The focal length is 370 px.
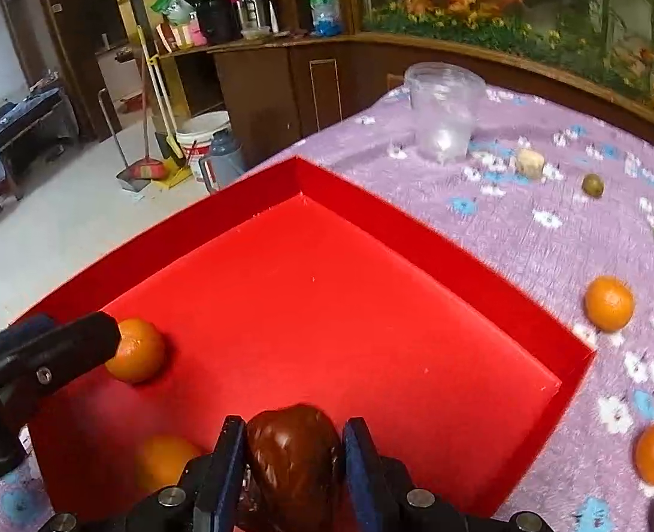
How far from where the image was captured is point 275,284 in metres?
0.225

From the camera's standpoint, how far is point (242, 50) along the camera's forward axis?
1290 mm

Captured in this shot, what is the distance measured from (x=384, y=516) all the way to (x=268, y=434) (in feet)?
0.145

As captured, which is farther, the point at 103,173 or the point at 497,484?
the point at 103,173

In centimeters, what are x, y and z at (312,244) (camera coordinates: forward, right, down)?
(24.6, -0.9, -1.5)

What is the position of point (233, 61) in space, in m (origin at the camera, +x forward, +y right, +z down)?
(1.353, -0.361, -0.884)

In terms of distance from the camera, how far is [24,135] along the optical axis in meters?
2.574

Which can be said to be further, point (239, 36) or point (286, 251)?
point (239, 36)

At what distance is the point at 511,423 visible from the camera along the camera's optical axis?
150 millimetres

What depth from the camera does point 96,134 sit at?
2.866 m

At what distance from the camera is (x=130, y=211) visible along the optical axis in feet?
5.941

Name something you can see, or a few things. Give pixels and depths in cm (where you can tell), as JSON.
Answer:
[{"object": "dark red date", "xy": [294, 472], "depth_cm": 9.1}, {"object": "clear plastic cup", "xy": [444, 119]}, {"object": "red tray", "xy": [417, 254], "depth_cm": 21.7}]

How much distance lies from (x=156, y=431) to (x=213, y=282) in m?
0.100

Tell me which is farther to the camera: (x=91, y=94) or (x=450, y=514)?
(x=91, y=94)

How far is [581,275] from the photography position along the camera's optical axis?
0.220 metres

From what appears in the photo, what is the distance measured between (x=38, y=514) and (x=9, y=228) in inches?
116.58

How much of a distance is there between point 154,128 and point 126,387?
2.274 meters

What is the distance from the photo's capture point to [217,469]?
77 mm
